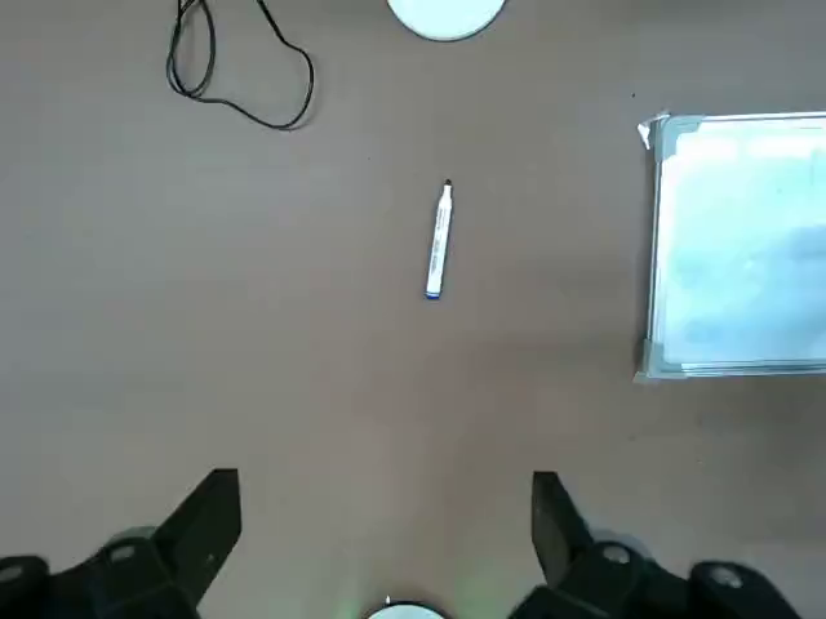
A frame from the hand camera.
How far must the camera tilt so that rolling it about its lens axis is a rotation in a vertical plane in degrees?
80°.
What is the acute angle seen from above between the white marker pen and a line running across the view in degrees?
83°.
